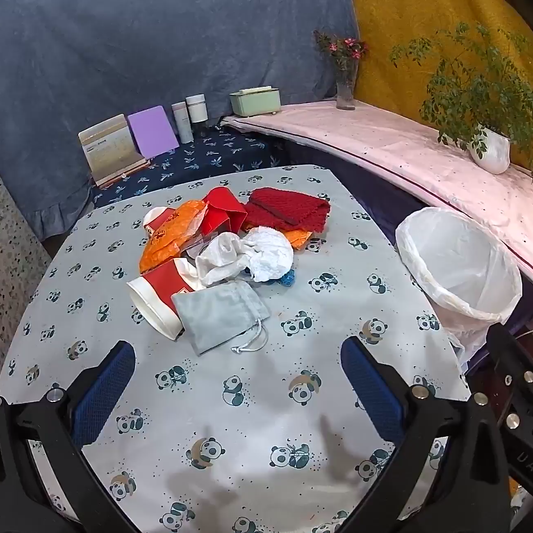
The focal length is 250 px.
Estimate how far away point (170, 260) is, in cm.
31.6
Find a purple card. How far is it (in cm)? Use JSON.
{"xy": [149, 124], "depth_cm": 90.4}
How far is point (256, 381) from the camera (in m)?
0.24
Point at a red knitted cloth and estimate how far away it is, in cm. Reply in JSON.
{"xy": [279, 210], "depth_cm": 37.8}
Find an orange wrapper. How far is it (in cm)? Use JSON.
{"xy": [167, 239], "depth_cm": 32.9}
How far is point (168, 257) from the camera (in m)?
0.32
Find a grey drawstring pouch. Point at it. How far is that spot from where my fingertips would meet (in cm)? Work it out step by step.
Where the fingertips would meet: pixel (235, 332), depth ≈ 13.1 cm
Grey drawstring pouch: pixel (215, 313), depth ≈ 28.7 cm
Forward = object depth - fingertip depth = 28.7 - 13.1 = 15.6 cm
Right of the fingertips ≈ -2.3 cm
Down from the fingertips ≈ 2.0 cm
Total distance = √(forward² + right² + down²) = √(15.6² + (-2.3)² + 2.0²) = 15.9 cm
